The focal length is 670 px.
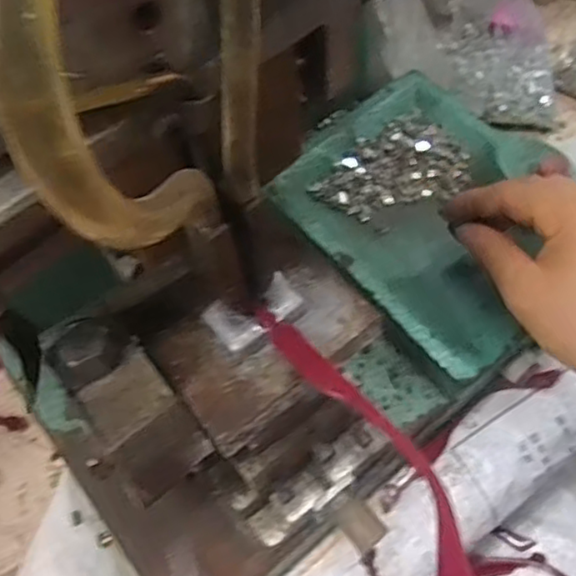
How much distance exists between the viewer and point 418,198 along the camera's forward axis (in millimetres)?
439

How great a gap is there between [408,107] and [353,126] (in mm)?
44

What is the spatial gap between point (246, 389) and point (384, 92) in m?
0.295

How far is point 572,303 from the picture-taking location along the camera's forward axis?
31.2 centimetres

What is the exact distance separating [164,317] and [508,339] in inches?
8.20

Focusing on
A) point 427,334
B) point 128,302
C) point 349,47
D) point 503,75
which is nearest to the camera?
point 349,47

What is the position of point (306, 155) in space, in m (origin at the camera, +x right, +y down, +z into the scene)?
(0.012, -0.089, 0.446)

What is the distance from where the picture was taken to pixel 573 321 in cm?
31.3

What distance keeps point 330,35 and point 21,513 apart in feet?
1.165

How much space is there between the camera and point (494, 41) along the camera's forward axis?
52.3cm

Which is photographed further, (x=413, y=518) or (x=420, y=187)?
(x=420, y=187)

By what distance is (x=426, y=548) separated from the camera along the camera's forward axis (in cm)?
39.1

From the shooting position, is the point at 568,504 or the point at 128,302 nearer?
the point at 128,302

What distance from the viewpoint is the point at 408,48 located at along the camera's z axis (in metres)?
0.487

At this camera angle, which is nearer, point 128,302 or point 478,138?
point 128,302

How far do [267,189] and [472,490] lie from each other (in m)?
0.227

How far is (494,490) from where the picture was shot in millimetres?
407

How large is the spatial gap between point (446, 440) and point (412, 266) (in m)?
0.115

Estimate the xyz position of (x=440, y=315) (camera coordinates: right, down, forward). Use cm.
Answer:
(9.1, 1.6, 39.5)

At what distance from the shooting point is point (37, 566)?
0.386m

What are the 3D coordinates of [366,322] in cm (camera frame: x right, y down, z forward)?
(3.0, 1.3, 25.6)

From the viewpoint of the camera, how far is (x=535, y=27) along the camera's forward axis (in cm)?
50.1

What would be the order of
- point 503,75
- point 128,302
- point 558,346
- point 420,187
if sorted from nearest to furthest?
point 128,302, point 558,346, point 420,187, point 503,75
